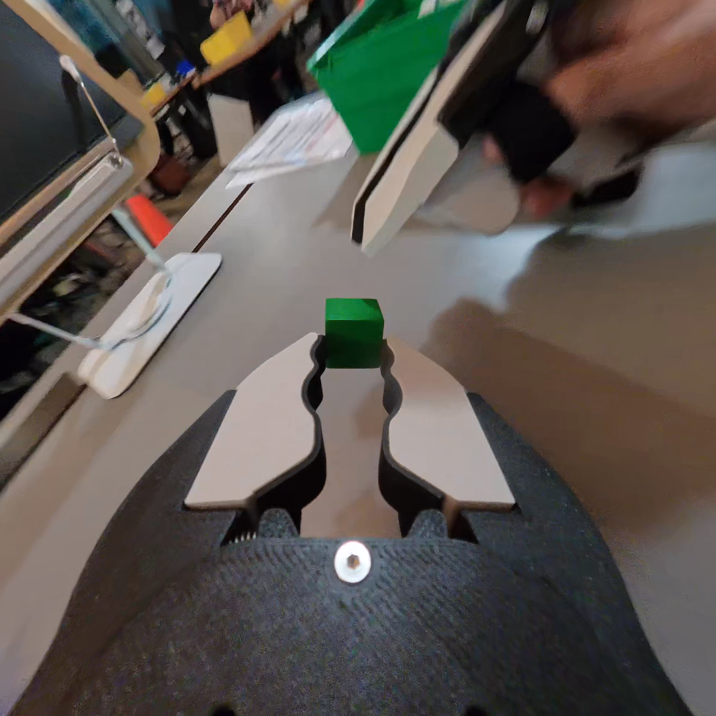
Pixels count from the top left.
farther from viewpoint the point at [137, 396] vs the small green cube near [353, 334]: The point at [137, 396].
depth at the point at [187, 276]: 42.6 centimetres.
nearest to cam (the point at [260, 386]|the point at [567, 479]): The point at [260, 386].
